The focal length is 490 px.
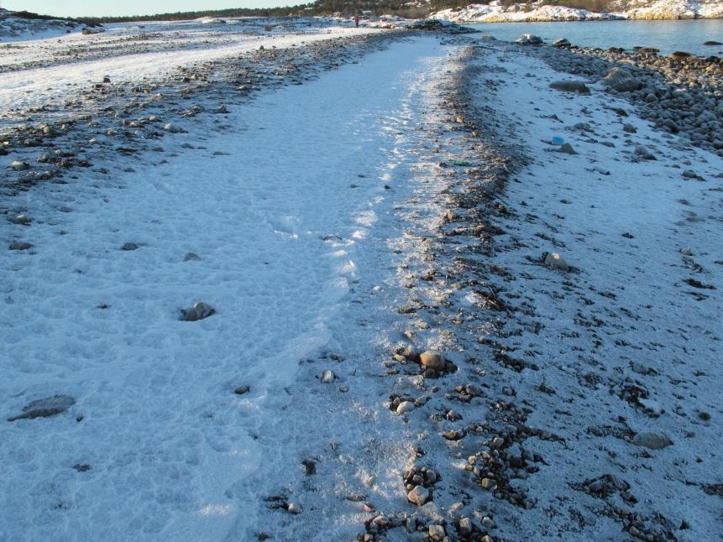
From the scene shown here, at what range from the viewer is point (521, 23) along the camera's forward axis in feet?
248

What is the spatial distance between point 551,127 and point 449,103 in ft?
8.94

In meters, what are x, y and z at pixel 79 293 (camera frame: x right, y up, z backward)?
(-2.41, -0.19, -4.28)

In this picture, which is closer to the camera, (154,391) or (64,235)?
(154,391)

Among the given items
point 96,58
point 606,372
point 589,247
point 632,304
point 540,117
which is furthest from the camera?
point 96,58

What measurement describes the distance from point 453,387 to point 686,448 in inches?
62.1

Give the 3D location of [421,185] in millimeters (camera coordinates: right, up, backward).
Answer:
(929, 1338, -7595)

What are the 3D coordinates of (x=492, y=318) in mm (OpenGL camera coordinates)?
(1159, -417, -4328)

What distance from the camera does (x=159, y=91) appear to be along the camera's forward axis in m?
12.0

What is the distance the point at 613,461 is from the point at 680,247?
14.6 feet

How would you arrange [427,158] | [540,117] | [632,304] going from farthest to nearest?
1. [540,117]
2. [427,158]
3. [632,304]

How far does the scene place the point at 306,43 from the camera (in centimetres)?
2587

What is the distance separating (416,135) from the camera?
10.3 meters

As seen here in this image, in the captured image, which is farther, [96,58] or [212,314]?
[96,58]

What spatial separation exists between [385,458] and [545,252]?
369 centimetres

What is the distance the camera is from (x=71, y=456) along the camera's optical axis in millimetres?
2818

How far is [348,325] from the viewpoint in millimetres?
4209

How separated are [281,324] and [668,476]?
2.94m

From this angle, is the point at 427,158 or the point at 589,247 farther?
the point at 427,158

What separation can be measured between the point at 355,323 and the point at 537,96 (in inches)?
542

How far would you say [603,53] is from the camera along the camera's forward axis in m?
29.9

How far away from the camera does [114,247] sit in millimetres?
5103

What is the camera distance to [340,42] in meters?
27.3
